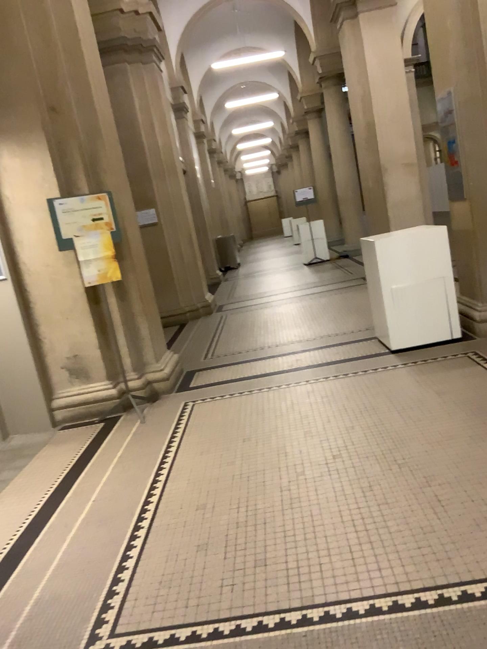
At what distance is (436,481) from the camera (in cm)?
257

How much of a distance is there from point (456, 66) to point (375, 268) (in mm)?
1767

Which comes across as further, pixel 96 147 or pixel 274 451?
pixel 96 147

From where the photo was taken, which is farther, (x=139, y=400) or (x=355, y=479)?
(x=139, y=400)

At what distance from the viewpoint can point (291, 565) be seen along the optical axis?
2.19 m

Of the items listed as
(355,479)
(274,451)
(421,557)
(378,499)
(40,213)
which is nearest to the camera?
(421,557)

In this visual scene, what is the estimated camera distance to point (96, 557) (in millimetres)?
2512

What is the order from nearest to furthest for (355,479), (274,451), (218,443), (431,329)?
(355,479) < (274,451) < (218,443) < (431,329)

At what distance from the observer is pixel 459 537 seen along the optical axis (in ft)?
7.07

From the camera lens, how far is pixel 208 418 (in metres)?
4.01

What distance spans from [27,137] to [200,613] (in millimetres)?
3761

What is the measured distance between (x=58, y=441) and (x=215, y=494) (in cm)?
187

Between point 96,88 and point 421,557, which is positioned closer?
point 421,557

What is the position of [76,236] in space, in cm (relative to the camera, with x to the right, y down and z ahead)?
(-133, -68, 428)

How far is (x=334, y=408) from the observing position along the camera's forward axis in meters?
3.74

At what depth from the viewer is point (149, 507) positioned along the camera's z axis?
2877mm

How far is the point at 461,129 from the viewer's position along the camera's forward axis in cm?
448

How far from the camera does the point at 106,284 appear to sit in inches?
183

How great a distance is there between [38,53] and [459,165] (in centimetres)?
354

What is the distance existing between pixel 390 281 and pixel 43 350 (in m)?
2.98

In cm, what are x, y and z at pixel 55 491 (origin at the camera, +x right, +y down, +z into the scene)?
(-114, 102, 328)

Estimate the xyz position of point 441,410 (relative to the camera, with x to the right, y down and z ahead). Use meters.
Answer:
(1.21, 0.54, 3.35)

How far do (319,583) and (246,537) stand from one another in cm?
48
